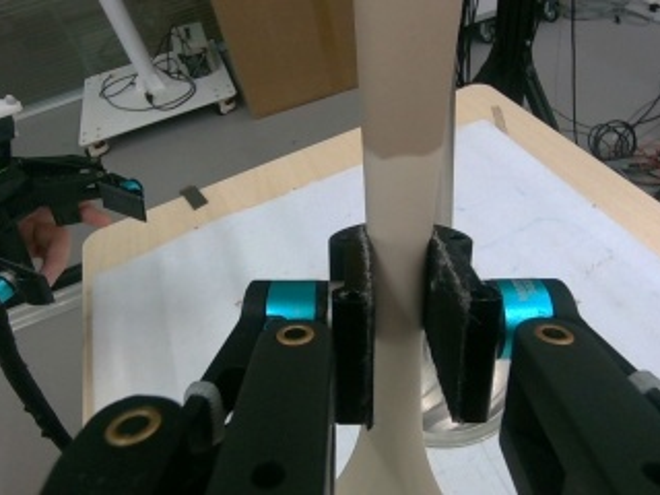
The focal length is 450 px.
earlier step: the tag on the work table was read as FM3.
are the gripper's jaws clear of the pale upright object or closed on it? closed on it
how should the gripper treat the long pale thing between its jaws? keep a steady, gentle grip on it and move slowly so it doesn't slip or knock anything.
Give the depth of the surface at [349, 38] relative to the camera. roughly 188.6 cm
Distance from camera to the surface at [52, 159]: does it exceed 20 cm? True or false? true
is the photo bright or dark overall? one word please bright
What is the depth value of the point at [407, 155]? roughly 8.3 cm
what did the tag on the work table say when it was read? the tag on the work table read FM3.
